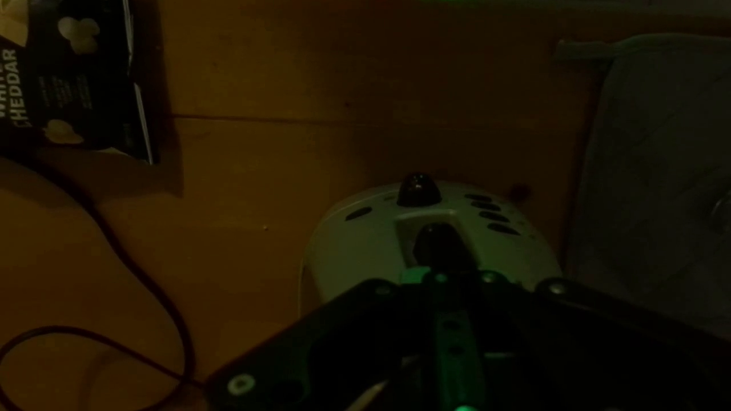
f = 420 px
Query: Is the spot at (500, 41) less than 20 in out from the lens?
Result: Yes
Query: What is the direct line distance between the spot at (640, 70) and the spot at (626, 158) in inches?
Result: 2.3 in
Query: Estimate how far from the lens the spot at (64, 311) is. Give it in inches.
Result: 12.7 in
Query: Could you estimate how far the spot at (640, 70) is from the camera in inches?
Result: 10.7 in
